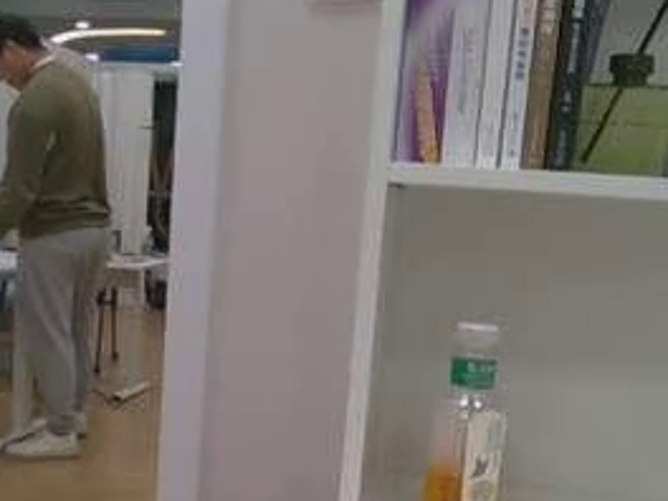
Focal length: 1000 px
proximity winner the point at (327, 312) vs the point at (92, 489) = The point at (327, 312).
the point at (64, 363) vs the point at (309, 145) depth delta = 252.7 cm.
distance the point at (92, 489) to the point at (309, 145) = 252.5 cm.
range to the point at (618, 264) = 112.5 cm.
